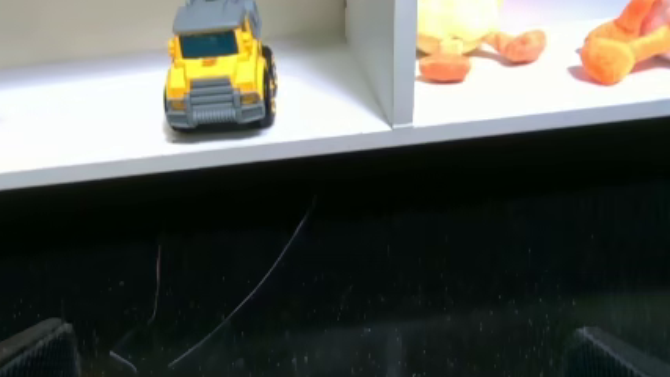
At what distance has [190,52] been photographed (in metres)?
0.28

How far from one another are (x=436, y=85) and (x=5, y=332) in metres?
0.32

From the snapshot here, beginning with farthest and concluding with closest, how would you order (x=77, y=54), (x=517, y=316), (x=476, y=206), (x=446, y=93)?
(x=77, y=54) → (x=476, y=206) → (x=446, y=93) → (x=517, y=316)

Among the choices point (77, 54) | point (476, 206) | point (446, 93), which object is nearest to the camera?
point (446, 93)

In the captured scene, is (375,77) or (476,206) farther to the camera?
(476,206)

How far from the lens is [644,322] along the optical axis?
302mm

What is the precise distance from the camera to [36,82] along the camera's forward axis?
15.80 inches

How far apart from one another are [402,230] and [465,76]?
117mm

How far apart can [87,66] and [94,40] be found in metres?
0.04

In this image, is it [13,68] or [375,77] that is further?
[13,68]

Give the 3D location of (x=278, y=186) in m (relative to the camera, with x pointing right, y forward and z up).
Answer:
(-0.049, 0.434, 0.002)

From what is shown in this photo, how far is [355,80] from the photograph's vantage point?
368 mm

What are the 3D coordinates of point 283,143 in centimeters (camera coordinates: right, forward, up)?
(-3.1, 29.9, 2.6)

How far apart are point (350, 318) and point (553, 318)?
11.8 centimetres

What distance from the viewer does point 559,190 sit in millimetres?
423

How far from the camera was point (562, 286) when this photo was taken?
32.8 centimetres

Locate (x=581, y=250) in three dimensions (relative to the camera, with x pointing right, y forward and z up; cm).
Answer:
(16.7, 35.9, -4.3)

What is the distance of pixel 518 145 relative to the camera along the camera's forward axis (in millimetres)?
489

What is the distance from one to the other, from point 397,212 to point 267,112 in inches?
5.65

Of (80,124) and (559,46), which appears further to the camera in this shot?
(559,46)

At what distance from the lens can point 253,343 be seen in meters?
0.29

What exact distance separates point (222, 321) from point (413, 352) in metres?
0.11

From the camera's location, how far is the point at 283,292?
32.3 cm
